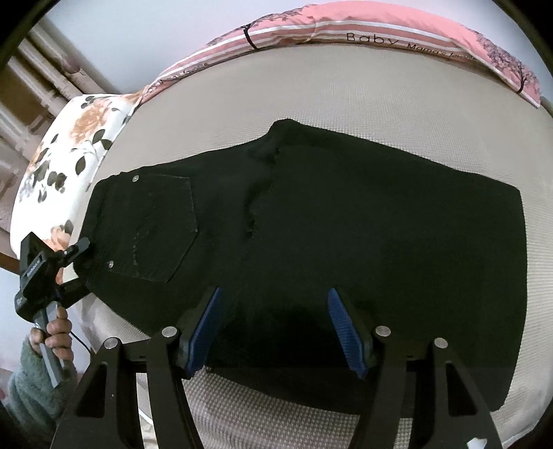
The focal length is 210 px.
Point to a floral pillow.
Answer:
(69, 145)

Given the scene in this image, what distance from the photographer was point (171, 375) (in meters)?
0.047

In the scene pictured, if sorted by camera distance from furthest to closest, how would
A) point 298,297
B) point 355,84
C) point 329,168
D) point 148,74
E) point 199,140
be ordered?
point 148,74 → point 199,140 → point 355,84 → point 329,168 → point 298,297

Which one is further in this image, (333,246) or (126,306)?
(126,306)

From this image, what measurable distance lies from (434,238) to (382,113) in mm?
150

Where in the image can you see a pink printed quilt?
[380, 27]

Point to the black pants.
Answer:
[311,221]

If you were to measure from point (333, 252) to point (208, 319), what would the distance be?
0.098 metres

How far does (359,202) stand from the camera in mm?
157

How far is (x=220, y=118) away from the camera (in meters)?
0.264

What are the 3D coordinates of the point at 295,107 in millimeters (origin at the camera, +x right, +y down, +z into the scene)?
(25, -154, 226)

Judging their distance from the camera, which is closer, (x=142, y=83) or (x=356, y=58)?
(x=356, y=58)

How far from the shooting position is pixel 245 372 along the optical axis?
0.132 metres

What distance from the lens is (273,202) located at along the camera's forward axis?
0.582 feet

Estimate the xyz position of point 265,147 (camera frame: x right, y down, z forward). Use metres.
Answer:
(-0.009, -0.086, 0.202)

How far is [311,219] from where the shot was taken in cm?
16.2

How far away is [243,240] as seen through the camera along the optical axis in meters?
0.174

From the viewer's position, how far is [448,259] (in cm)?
11.9

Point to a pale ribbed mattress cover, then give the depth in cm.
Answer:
(345, 103), 20.6 cm

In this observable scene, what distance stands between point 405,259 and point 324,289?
6.4 centimetres

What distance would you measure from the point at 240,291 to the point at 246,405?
9.7cm
